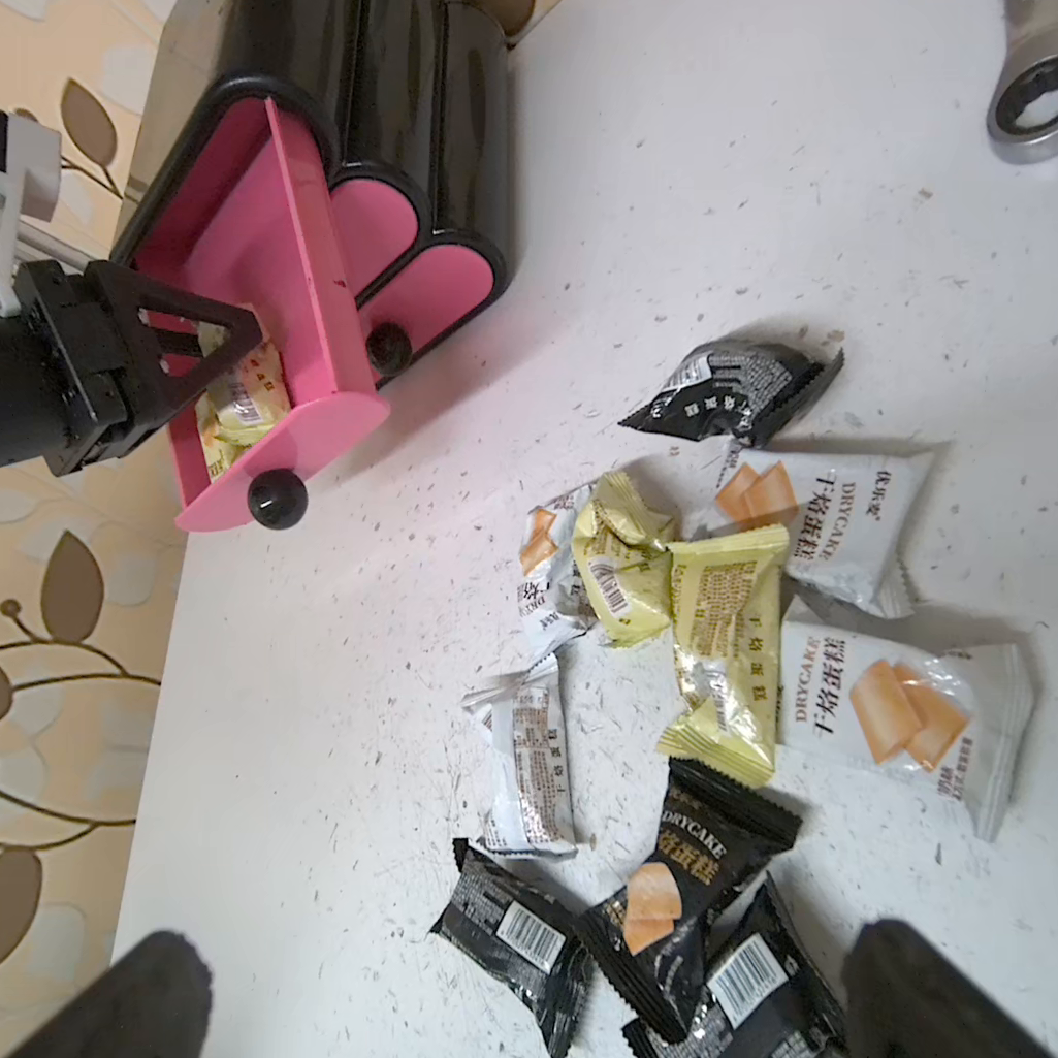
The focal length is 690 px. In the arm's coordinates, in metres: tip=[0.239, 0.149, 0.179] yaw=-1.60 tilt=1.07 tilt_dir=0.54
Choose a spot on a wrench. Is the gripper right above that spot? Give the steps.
Wrench: at (1049, 56)
Where the gripper would land: (922, 919)
Error right in the picture: about 0.092 m
Error up in the picture: about 0.253 m
Picture right, in the arm's axes = (cos(yaw), sin(yaw)) = (cos(-1.60), sin(-1.60)) = (-0.029, -1.000)
Picture up, in the arm's axes = (-sin(yaw), cos(yaw)) = (1.000, -0.029)
Move = error right * picture right + error up * picture up = 0.092 * (-0.029, -1.000) + 0.253 * (1.000, -0.029) = (0.250, -0.099) m
New position = tip + move = (0.239, 0.149) + (0.250, -0.099) = (0.489, 0.050) m
Distance to move = sqrt(0.250^2 + (-0.099)^2) = 0.269 m
Lined up (within 0.02 m)? 0.269 >= 0.02, so no
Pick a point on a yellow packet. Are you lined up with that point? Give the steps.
Yellow packet: at (726, 588)
Where the gripper would land: (922, 919)
Error right in the picture: about -0.038 m
Error up in the picture: about 0.103 m
Picture right, in the arm's axes = (cos(yaw), sin(yaw)) = (cos(-1.60), sin(-1.60)) = (-0.029, -1.000)
Picture up, in the arm's axes = (-sin(yaw), cos(yaw)) = (1.000, -0.029)
Move = error right * picture right + error up * picture up = -0.038 * (-0.029, -1.000) + 0.103 * (1.000, -0.029) = (0.104, 0.035) m
New position = tip + move = (0.239, 0.149) + (0.104, 0.035) = (0.343, 0.184) m
Distance to move = sqrt(0.104^2 + 0.035^2) = 0.110 m
Lined up (within 0.02 m)? 0.110 >= 0.02, so no
